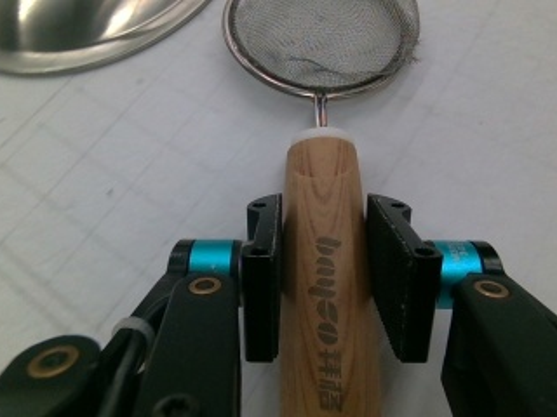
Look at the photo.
Prompt: Taking the spot at (394, 304) as the reference, how far behind it is the spot at (133, 122) in depth? Use a full sentence.
Response: The distance from the camera to the spot at (133, 122) minus the distance to the spot at (394, 304) comes out to 6.7 cm.

Prompt: What's the z-distance of the spot at (470, 219) from the camera? Use a full sentence.
Response: The range from the camera to the spot at (470, 219) is 11.5 cm.

Prompt: The spot at (152, 58) and the spot at (373, 296): which is further from the camera? Use a full sentence.
Response: In this photo, of the spot at (152, 58) and the spot at (373, 296), the more distant one is the spot at (152, 58).

Prompt: the depth at the spot at (251, 346)? Use a full sentence.
Response: From the viewpoint of this photo, the spot at (251, 346) is 7.7 cm away.

Prompt: How far does the spot at (152, 58) sit from the spot at (373, 296)? Use a full sentence.
Response: The Euclidean distance from the spot at (373, 296) to the spot at (152, 58) measures 12.7 cm.

Prompt: At what distance from the camera does the spot at (89, 195) appear? Use a full sentence.
Response: The distance from the camera to the spot at (89, 195) is 13.2 cm.

